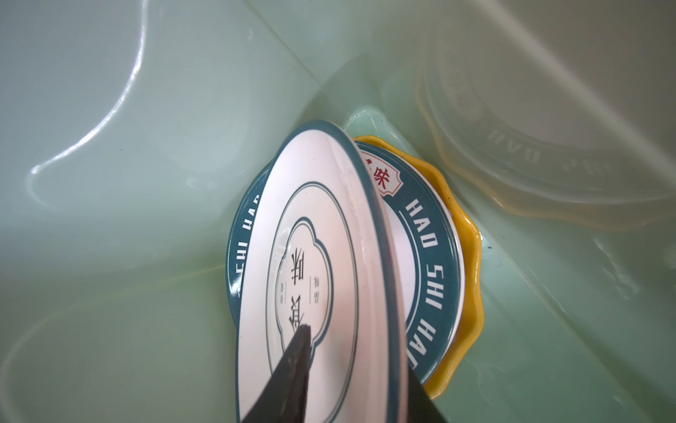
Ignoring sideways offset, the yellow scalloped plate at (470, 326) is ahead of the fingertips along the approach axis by 1.5 in.
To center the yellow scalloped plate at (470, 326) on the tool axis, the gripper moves 3.2 in right and 1.8 in down.
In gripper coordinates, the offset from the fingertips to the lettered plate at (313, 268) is 0.5 in left, 0.1 in up and 1.3 in forward.
